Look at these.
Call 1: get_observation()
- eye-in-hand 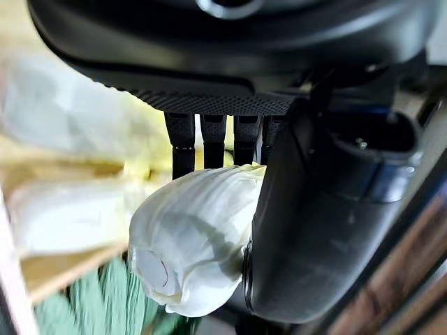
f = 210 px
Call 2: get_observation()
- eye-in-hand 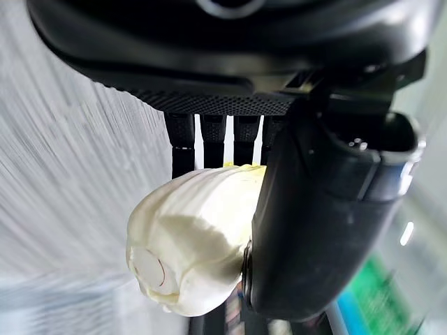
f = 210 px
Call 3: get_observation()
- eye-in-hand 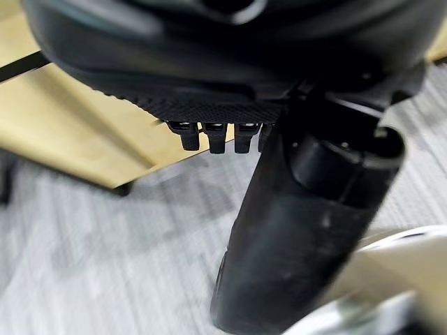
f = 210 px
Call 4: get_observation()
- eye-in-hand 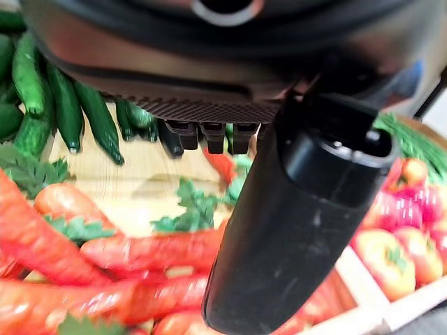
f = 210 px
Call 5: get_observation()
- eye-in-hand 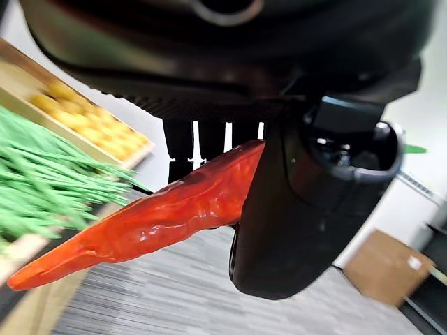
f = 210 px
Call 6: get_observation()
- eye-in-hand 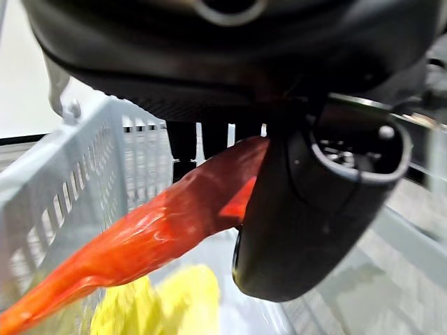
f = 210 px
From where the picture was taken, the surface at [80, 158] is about 19 centimeters away.
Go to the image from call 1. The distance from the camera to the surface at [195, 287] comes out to 8 centimeters.
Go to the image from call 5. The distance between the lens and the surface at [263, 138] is 13 centimeters.
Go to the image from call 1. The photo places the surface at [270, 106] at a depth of 8 centimeters.
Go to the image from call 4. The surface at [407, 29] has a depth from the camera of 4 centimeters.
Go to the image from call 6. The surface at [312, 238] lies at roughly 6 centimeters from the camera.
